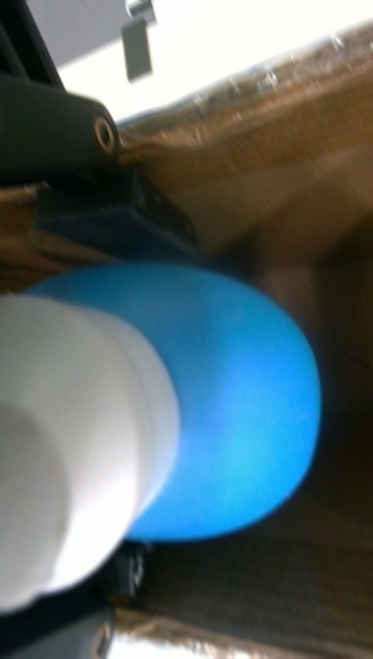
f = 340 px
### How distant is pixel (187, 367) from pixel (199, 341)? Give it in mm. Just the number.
6

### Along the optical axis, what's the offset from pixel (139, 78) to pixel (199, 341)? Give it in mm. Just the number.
-196

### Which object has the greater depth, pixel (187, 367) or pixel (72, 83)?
pixel (72, 83)

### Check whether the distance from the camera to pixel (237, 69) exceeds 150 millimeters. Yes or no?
Yes.

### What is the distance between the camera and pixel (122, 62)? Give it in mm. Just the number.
276

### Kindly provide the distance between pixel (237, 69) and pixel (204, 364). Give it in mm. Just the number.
259

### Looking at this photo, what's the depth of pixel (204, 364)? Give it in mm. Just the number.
73

